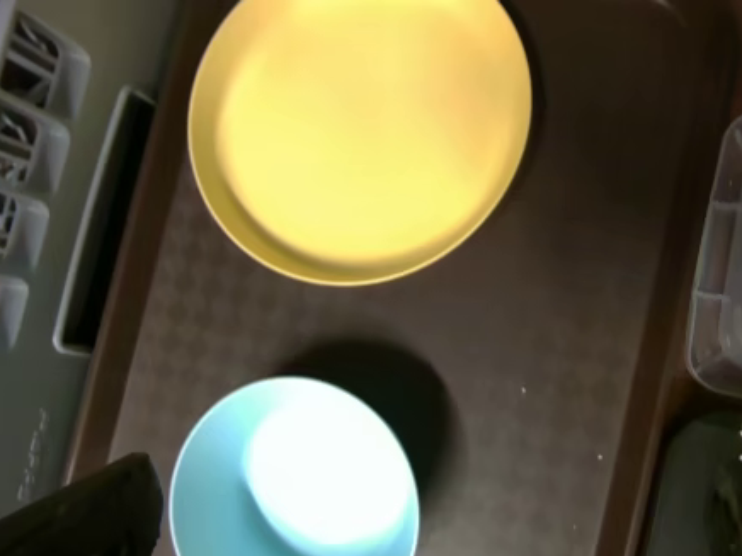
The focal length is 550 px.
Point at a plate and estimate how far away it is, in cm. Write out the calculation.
Position in the image: (359, 107)
Endpoints: (189, 142), (525, 142)
Apparent size = 525 - 189 = 336 px
Actual size ≈ 18.0 cm
Distance from the camera = focal length × actual size / apparent size = 550 × 18.0 / 336 = 29.5 cm
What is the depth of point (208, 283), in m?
0.31
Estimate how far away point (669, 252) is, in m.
0.27
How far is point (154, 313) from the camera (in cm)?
31.5
